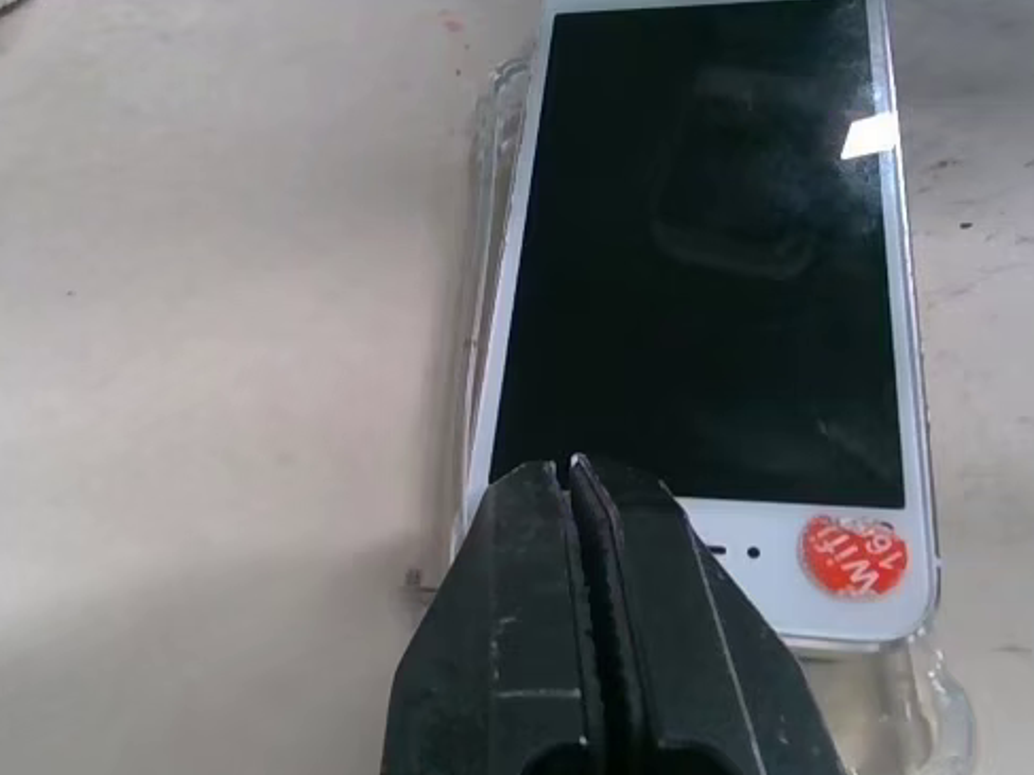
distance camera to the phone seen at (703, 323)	11.8 cm
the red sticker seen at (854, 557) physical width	1.2 cm
